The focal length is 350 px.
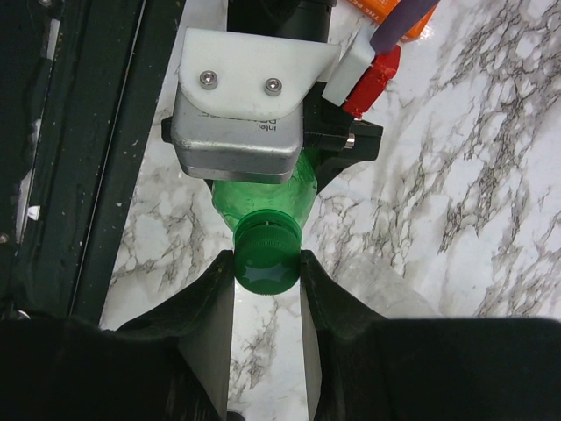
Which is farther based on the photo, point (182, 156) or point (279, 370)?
point (279, 370)

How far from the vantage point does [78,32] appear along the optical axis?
0.321 metres

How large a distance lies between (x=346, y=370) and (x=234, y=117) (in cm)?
8.2

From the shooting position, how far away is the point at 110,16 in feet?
1.055

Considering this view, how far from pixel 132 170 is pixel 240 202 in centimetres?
24.4

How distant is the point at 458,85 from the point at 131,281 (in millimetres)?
435

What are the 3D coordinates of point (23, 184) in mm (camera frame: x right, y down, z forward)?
(-266, -28, 348)

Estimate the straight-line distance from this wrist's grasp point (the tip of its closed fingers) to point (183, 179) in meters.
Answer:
0.251

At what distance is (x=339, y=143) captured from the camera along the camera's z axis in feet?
0.377

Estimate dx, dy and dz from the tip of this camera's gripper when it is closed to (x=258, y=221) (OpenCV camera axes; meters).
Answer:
(-0.005, -0.016, 0.001)

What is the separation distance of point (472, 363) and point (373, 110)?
0.381m

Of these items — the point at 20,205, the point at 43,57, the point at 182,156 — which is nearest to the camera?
the point at 182,156

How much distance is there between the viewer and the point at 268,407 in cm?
47.7

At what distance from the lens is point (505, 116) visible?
0.404m

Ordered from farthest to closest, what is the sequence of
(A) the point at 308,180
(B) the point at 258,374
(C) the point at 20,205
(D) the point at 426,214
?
(B) the point at 258,374, (D) the point at 426,214, (C) the point at 20,205, (A) the point at 308,180

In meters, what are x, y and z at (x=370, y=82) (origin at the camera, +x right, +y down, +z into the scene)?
(0.024, -0.036, 0.094)

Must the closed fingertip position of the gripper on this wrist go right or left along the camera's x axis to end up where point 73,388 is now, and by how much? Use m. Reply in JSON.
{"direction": "left", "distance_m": 0.016}

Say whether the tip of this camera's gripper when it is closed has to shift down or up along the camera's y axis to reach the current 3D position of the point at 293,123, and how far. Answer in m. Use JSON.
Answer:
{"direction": "up", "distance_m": 0.048}

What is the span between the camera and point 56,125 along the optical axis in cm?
34.1

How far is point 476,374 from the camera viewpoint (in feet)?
0.100

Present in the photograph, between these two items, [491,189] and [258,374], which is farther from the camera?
[258,374]

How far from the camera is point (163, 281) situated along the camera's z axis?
0.402m

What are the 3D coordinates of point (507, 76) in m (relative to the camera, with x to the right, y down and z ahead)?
(0.258, -0.156, 0.391)

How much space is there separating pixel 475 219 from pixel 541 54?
0.202 metres

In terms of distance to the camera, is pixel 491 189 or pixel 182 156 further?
pixel 491 189

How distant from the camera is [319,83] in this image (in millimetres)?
112

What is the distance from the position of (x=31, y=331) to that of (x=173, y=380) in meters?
0.028
